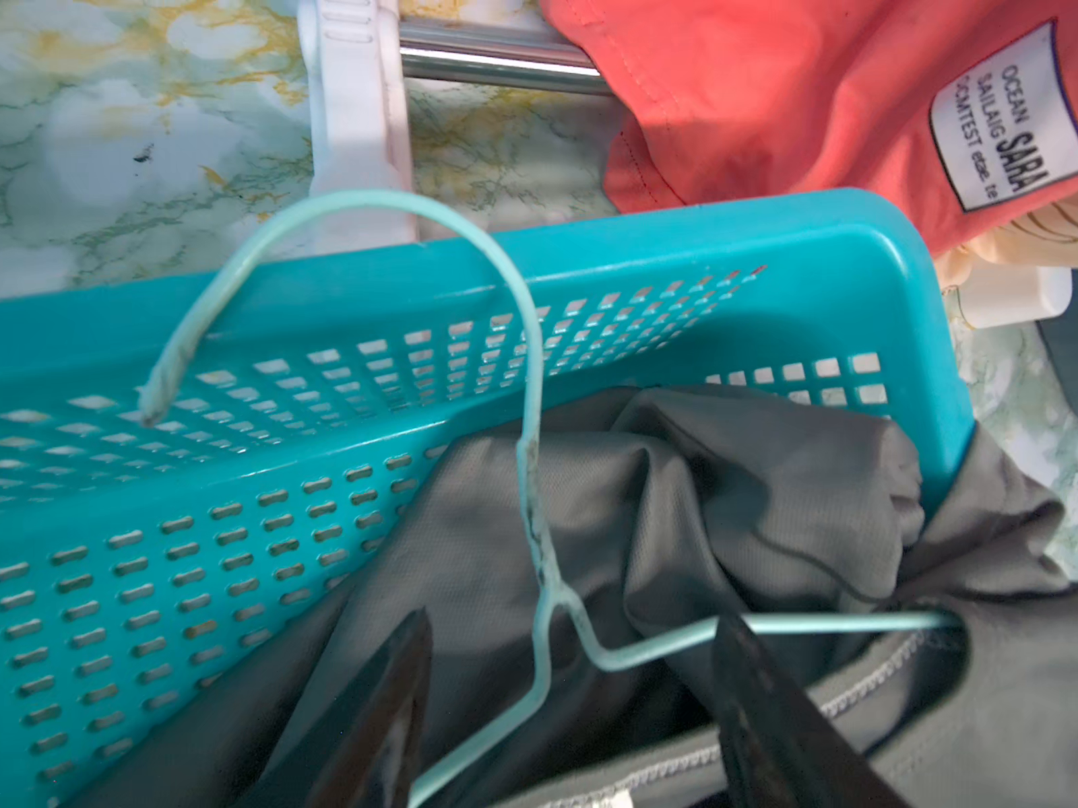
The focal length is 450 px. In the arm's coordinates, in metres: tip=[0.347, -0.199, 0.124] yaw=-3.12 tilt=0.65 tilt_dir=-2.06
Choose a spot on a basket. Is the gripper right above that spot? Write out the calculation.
Basket: pixel (108, 551)
Going straight down, the gripper lands at: (489, 542)
Gap right in the image ~ -0.126 m
Gap up in the image ~ 0.002 m
Image right, in the arm's axes = (cos(yaw), sin(yaw)) = (cos(-3.12), sin(-3.12)) = (-1.000, -0.022)
Image up, in the arm's axes = (-sin(yaw), cos(yaw)) = (0.022, -1.000)
Move = gap right * image right + gap up * image up = -0.126 * (-1.000, -0.022) + 0.002 * (0.022, -1.000) = (0.126, 0.001) m
New position = tip + move = (0.347, -0.199) + (0.126, 0.001) = (0.473, -0.198) m
Distance to move = sqrt(0.126**2 + 0.001**2) = 0.126 m
Lined up (within 0.02 m)? 0.126 >= 0.02, so no
